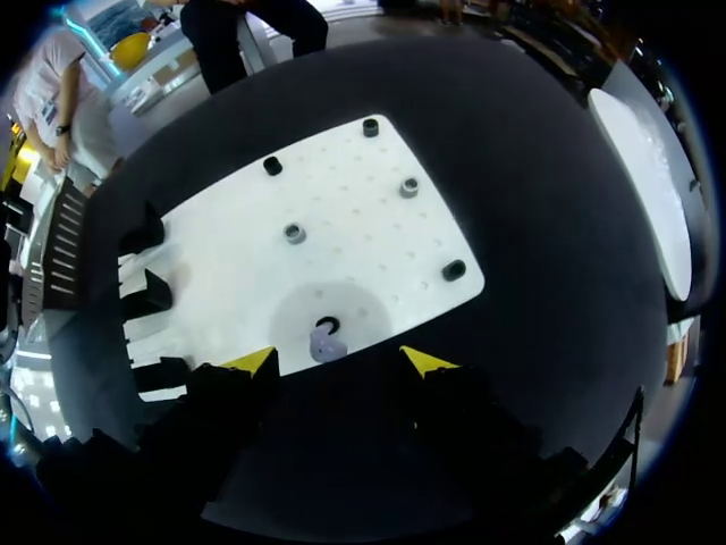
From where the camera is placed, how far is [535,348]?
0.389 ft

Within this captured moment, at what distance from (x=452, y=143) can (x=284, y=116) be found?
0.150 metres

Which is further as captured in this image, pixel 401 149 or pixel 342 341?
pixel 401 149

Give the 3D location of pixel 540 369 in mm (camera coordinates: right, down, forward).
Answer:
(132, 72, 114)

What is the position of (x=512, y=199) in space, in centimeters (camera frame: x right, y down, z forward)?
(12.2, -5.0, 14.5)

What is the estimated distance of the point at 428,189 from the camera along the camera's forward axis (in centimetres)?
14.6

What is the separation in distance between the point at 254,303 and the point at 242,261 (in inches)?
1.18

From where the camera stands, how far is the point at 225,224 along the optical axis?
158 mm

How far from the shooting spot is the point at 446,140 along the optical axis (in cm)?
16.2

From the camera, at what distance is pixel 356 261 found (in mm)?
141

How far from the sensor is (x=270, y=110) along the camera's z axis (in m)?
0.191

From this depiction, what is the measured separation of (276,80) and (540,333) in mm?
349

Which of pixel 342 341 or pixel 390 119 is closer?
pixel 342 341

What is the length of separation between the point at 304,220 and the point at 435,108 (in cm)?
15.6

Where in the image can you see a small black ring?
(327, 327)

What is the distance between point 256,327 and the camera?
0.139 metres

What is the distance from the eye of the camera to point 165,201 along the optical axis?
18.0 cm

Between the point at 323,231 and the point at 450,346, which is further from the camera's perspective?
the point at 323,231
